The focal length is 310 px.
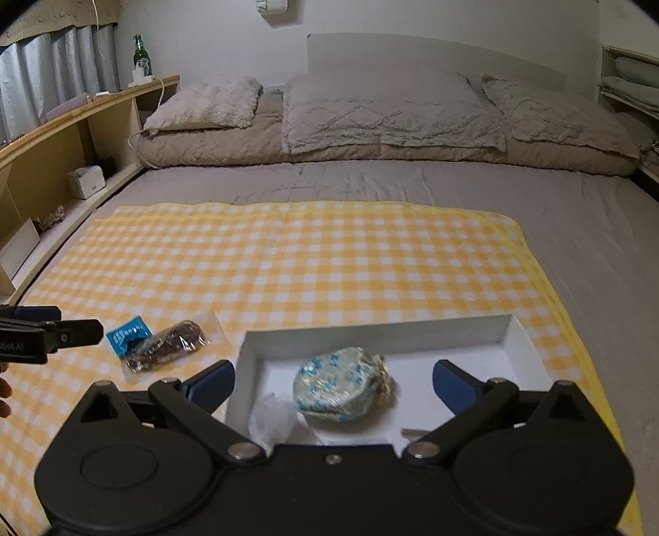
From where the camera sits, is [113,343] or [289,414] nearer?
[289,414]

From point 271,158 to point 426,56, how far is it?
0.76 meters

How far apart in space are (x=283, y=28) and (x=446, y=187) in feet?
2.94

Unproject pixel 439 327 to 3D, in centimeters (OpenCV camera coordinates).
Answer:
(11.5, 4.5, 32.9)

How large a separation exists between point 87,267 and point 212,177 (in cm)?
44.2

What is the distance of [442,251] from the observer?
1.635 feet

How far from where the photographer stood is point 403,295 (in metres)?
0.42

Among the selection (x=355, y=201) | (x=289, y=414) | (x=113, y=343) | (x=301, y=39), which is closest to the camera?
(x=289, y=414)

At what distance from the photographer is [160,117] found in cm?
77.2

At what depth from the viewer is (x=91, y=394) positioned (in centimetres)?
6.5

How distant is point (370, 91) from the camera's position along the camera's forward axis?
0.84m

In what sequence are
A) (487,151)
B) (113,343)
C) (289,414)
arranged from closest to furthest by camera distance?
(289,414) < (113,343) < (487,151)

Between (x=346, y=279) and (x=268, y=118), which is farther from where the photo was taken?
(x=268, y=118)

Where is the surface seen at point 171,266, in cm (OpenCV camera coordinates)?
(-29.8, -3.7, 49.4)

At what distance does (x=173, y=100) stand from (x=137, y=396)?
3.621ft

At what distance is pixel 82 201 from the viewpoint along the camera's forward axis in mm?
666

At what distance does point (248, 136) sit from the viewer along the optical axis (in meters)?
0.83

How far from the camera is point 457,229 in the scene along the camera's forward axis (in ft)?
1.80

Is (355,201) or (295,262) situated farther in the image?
(355,201)

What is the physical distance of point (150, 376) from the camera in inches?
12.78

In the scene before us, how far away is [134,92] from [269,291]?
0.91 m

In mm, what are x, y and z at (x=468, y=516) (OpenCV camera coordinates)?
(22, 38, 37)

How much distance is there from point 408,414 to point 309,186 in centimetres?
57.6
